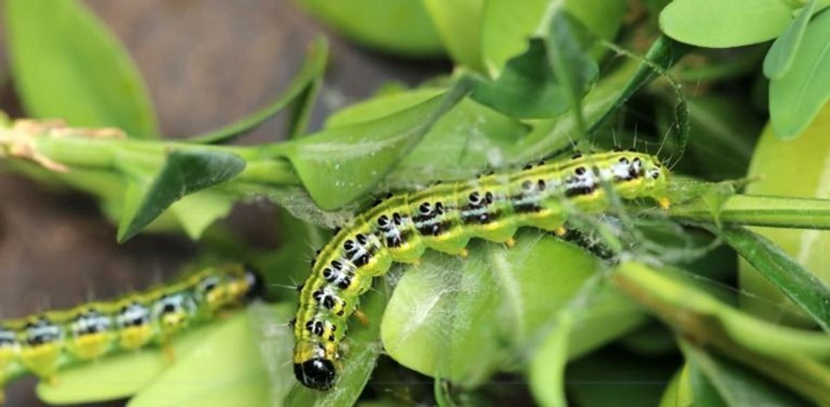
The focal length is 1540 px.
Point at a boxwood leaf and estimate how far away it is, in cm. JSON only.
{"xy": [493, 307], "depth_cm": 11.2}
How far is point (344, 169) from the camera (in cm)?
11.9
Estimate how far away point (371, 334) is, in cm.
11.9
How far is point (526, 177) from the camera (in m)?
0.116
